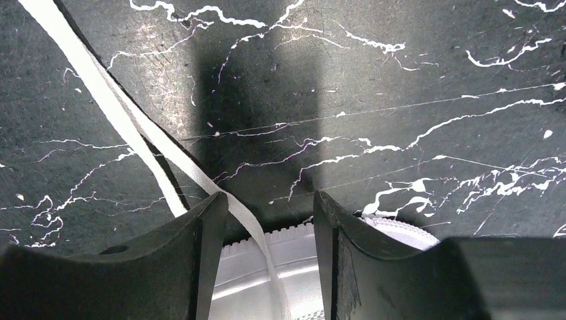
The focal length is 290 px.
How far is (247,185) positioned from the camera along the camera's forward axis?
0.150m

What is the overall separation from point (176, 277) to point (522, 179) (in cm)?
19.5

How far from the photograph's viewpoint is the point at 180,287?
0.257ft

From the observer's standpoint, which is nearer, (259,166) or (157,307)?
(157,307)

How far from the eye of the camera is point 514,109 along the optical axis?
0.147 meters

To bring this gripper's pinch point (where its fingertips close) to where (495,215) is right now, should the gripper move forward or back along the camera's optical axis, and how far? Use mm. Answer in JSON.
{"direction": "forward", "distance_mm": 32}

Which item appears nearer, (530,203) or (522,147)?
(522,147)

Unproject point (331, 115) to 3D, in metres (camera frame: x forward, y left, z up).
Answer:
(0.137, -0.023, 0.022)

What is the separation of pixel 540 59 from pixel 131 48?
0.183m

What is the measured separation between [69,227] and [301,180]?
124 mm

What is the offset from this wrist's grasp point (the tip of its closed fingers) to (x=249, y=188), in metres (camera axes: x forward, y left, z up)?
(0.002, 0.010, 0.004)

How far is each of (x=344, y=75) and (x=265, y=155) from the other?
5.2 cm

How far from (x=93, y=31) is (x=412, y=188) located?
0.554 ft

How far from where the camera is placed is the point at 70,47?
111 millimetres

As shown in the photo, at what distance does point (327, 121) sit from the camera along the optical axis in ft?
0.454

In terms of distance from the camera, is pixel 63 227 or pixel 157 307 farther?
pixel 63 227

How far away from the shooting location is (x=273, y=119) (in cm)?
13.5

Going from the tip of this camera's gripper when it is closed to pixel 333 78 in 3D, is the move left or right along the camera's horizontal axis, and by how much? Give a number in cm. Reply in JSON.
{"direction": "right", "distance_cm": 3.0}

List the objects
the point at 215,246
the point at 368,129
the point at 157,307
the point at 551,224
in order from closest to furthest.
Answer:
the point at 157,307 → the point at 215,246 → the point at 368,129 → the point at 551,224

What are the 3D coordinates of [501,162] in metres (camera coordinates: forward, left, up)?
(0.162, -0.123, 0.000)

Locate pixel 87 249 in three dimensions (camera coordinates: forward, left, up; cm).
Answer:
(15.8, 10.8, -4.8)

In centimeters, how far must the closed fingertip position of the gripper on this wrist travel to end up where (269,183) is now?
0.7

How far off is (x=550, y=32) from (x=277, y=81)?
126 mm

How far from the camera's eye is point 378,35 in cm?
12.2

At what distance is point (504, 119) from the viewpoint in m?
0.149

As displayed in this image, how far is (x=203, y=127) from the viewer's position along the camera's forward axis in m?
0.133

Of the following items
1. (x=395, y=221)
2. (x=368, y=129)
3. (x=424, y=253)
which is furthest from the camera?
(x=395, y=221)
